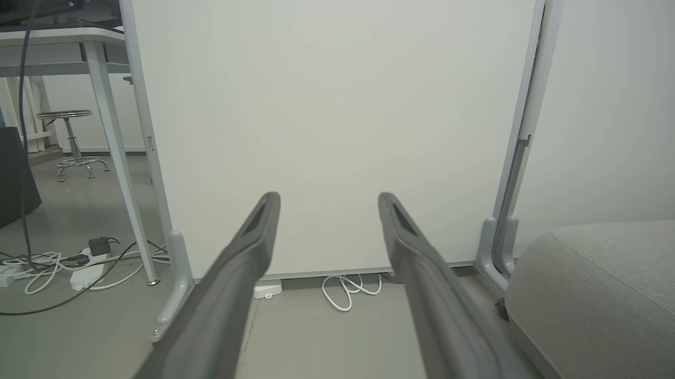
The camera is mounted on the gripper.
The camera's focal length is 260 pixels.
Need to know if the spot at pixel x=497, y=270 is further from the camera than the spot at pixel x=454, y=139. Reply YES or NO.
YES.

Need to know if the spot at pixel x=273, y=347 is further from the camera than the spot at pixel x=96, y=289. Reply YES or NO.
NO.

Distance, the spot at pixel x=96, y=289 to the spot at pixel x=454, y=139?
Around 123.9 cm.

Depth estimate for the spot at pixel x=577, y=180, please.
About 80.2 cm.

